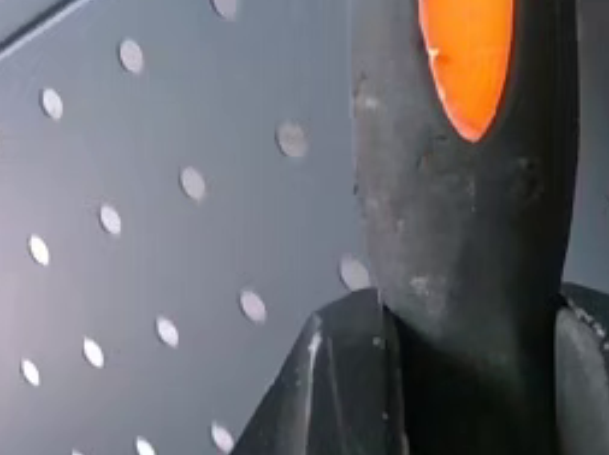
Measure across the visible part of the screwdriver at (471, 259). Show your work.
Real span ≈ 1.7 cm
Endpoints: (372, 262), (562, 258)
Span in pixels = sqrt((562 - 372)^2 + (262 - 258)^2) = 190 px
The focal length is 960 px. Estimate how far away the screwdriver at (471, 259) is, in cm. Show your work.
Distance from the camera = focal length * real span / span in pixels = 960 * 1.7 / 190 = 8.6 cm
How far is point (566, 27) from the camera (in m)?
0.086
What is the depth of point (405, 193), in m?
0.086
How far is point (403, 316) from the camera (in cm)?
8.7
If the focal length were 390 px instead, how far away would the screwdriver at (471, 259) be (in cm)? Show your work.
Distance from the camera = focal length * real span / span in pixels = 390 * 1.7 / 190 = 3.5 cm
